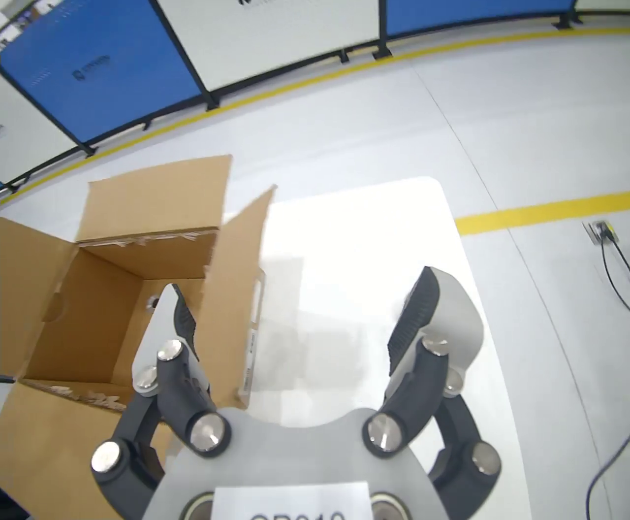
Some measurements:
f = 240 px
Operator: Estimate depth: the surface at (x=433, y=452). Roughly is fine.
Robot: 0.3 meters
Operator: camera to the surface at (x=210, y=27) distance pls
Roughly is fine.
Robot: 1.6 meters
Operator: Pick the farther one: the surface at (x=543, y=401) or the surface at (x=429, y=20).
Robot: The surface at (x=429, y=20)
Operator: How far is the surface at (x=429, y=20) from the surface at (x=433, y=452)? Roughly is fine.
Robot: 2.6 meters
Operator: how far away is the surface at (x=173, y=16) from the camera in this shot
Roughly is fine.
Robot: 1.5 meters
Operator: depth from camera for the surface at (x=259, y=157)
Roughly is fine.
Robot: 1.6 meters
Operator: What distance separates the surface at (x=173, y=16) from the surface at (x=259, y=157)? Roughly is fine.
Robot: 1.2 meters
